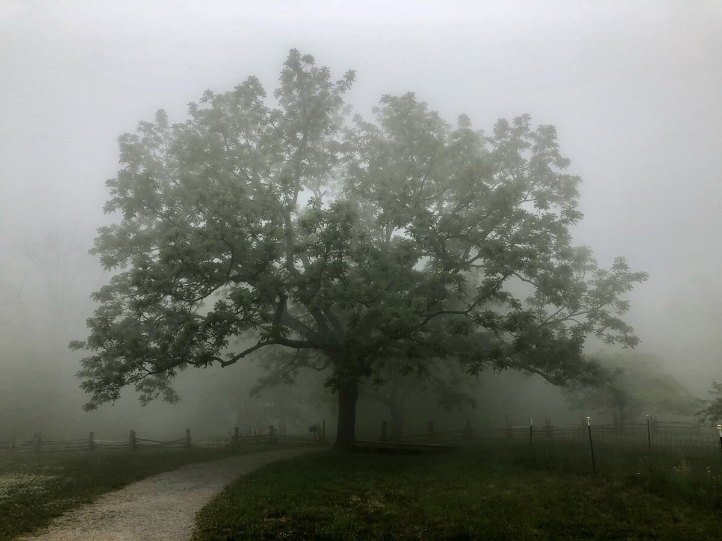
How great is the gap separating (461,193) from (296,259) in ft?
26.0

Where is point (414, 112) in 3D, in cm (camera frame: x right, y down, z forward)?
(263, -776, 2127)

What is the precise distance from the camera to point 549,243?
20.4 metres

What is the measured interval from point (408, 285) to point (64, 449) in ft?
70.9

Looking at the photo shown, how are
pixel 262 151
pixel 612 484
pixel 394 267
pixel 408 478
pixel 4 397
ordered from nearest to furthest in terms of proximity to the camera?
pixel 612 484, pixel 408 478, pixel 394 267, pixel 262 151, pixel 4 397

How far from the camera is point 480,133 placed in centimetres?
2448

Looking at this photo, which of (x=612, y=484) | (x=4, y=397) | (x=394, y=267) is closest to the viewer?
(x=612, y=484)

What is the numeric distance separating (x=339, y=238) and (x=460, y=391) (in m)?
18.0

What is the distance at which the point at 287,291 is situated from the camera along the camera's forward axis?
18.0 metres

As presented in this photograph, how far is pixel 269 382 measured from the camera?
2627cm

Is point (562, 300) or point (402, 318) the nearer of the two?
point (402, 318)

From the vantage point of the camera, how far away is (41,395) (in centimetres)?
4528

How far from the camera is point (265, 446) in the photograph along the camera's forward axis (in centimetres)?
2605

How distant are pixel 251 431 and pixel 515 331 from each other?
1163 inches

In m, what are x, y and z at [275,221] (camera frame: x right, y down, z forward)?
(-3.53, -2.03, 18.03)

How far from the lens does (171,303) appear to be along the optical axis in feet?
79.3

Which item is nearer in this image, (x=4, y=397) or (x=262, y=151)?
(x=262, y=151)

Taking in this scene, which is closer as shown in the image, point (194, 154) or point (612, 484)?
point (612, 484)

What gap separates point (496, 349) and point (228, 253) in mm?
11123

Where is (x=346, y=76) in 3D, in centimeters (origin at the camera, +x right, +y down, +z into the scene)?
(-75, -987, 2211)

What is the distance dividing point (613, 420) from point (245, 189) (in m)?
34.5

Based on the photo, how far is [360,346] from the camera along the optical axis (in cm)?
1666

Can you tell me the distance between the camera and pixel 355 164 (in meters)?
23.1
